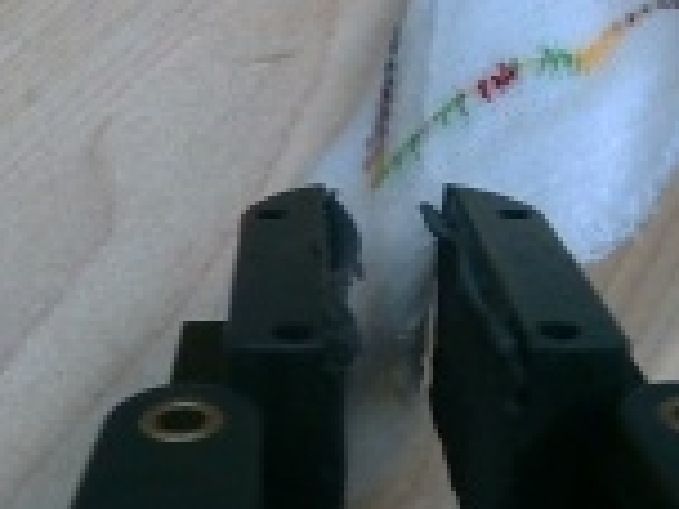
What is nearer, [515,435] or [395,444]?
[515,435]

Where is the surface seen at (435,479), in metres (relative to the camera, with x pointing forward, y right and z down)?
(0.115, 0.011, 0.027)

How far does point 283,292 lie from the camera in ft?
0.284

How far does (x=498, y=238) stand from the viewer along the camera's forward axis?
0.097 metres

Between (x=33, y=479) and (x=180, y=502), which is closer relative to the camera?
(x=180, y=502)

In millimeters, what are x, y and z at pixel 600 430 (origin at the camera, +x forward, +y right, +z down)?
(80, 22, 15)

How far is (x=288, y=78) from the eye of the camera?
0.148 meters

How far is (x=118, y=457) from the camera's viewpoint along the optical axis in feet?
0.229

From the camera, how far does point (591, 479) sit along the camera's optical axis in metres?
0.081

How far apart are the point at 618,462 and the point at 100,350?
0.076 meters

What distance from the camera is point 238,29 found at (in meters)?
0.151

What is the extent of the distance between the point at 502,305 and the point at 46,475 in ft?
0.216

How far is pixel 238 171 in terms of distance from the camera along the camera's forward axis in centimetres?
14.1

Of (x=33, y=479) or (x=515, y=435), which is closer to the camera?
(x=515, y=435)

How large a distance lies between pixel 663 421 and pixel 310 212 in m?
0.042

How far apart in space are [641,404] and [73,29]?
0.351 ft

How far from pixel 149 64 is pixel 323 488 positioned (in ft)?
0.286

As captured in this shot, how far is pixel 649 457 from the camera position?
0.071 meters

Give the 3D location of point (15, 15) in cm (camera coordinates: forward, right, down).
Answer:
(14.9, -5.0, -3.7)

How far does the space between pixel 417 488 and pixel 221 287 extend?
4.0 cm

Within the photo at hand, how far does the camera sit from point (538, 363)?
79 millimetres
